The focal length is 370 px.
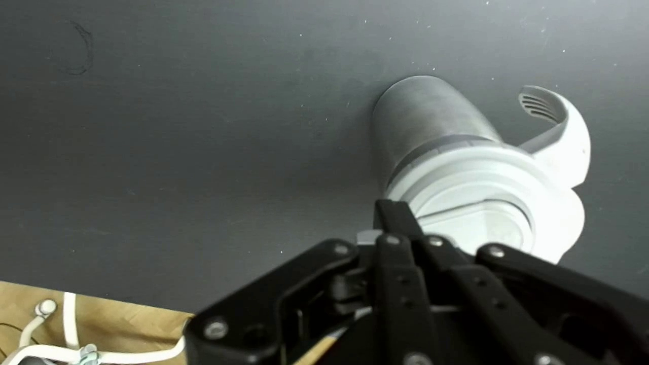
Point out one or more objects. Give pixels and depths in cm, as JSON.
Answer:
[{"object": "long raised button", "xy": [482, 226], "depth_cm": 17.0}, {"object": "grey curved handle", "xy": [570, 145], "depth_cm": 18.0}]

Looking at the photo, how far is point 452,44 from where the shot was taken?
1.198ft

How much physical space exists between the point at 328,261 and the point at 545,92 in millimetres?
201

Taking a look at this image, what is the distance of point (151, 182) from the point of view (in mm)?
465

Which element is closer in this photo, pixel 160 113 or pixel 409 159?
pixel 409 159

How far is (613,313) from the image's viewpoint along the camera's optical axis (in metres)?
0.094

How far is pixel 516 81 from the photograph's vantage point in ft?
1.220

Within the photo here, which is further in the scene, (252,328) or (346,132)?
(346,132)

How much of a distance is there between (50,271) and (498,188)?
622 millimetres

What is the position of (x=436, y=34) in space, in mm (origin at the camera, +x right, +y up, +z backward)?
(108, 146, -363)

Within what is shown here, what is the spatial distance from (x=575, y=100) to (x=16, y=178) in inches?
26.26

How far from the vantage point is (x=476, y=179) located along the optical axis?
0.166 m

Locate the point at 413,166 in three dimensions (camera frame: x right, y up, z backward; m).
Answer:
(0.041, 0.009, -0.174)

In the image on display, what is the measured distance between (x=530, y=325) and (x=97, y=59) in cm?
47.5

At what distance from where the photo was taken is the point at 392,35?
368mm

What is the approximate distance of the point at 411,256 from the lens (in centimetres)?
11.8

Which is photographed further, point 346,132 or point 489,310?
point 346,132

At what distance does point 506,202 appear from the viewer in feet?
0.548
